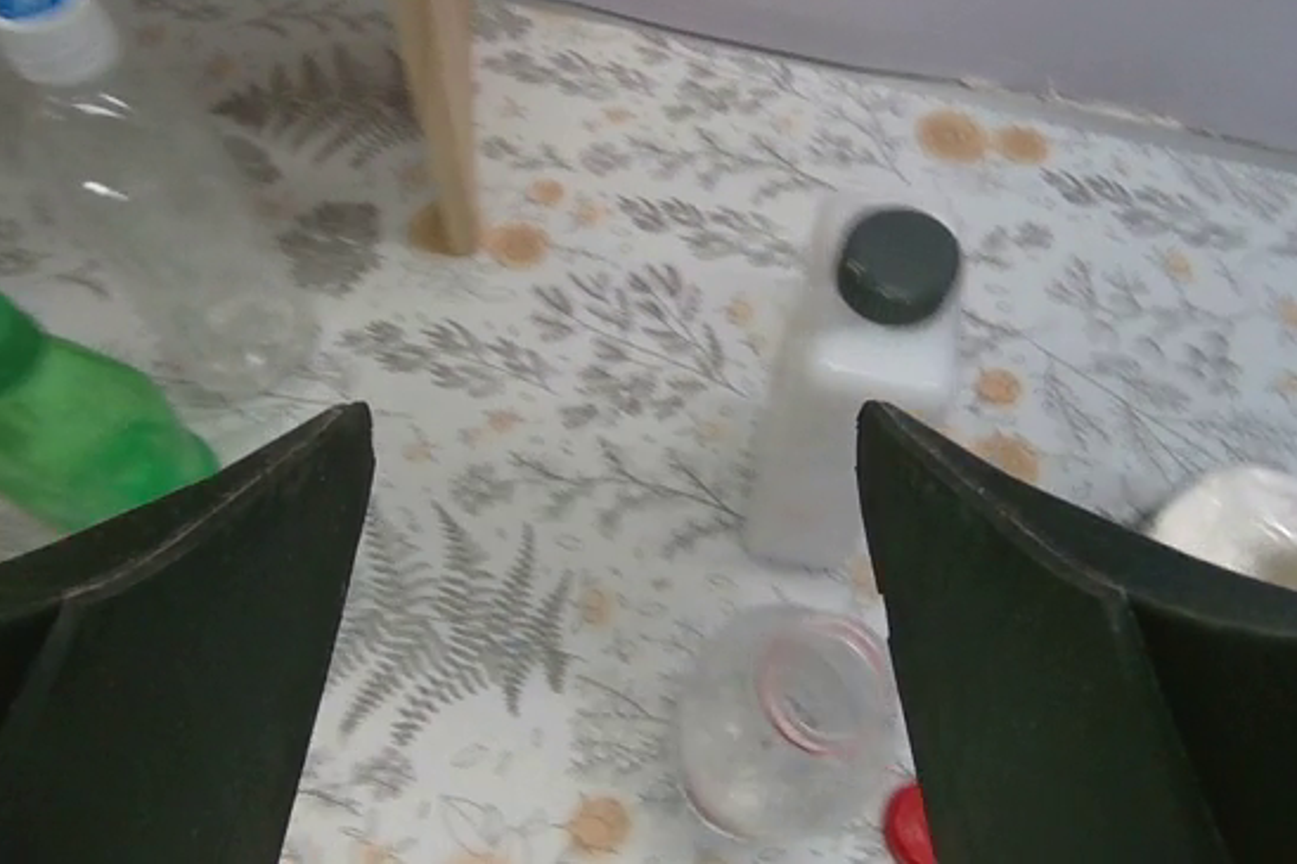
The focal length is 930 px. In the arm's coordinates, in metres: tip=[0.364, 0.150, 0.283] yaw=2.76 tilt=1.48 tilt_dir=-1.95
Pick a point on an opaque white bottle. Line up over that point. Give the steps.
Opaque white bottle: at (853, 379)
Spot straight below the gripper: (626, 737)
Error right in the image ≈ 0.066 m
Error up in the image ≈ 0.065 m
Image right, in the arm's axes = (cos(yaw), sin(yaw)) = (cos(2.76), sin(2.76)) = (-0.928, 0.372)
Image up, in the arm's axes = (-sin(yaw), cos(yaw)) = (-0.372, -0.928)
Move = error right × image right + error up × image up = 0.066 × (-0.928, 0.372) + 0.065 × (-0.372, -0.928) = (-0.085, -0.036) m
Goal = tip + move = (0.364, 0.150) + (-0.085, -0.036) = (0.279, 0.114) m
Distance to move = √((-0.085)² + (-0.036)²) = 0.092 m
Already lined up (within 0.02 m)? 0.092 ≥ 0.02, so no
